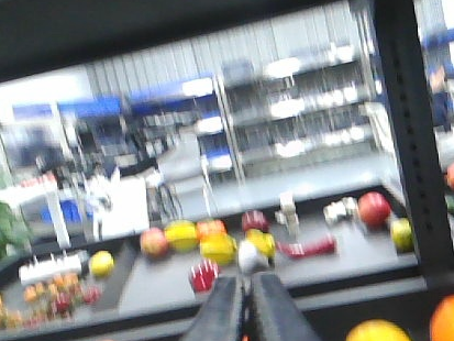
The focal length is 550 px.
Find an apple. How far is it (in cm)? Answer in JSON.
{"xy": [153, 240], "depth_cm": 156.8}
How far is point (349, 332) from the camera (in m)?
0.826
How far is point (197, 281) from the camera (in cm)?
112.2
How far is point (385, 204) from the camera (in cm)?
135.8
